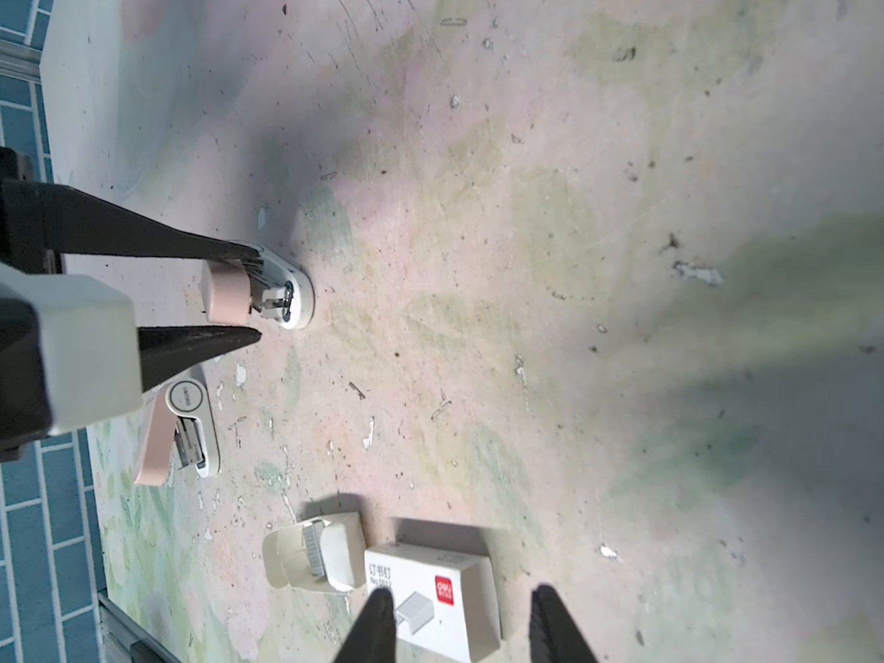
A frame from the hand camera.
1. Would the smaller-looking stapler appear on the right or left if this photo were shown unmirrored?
Left.
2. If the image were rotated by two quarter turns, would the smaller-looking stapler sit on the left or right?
Right.
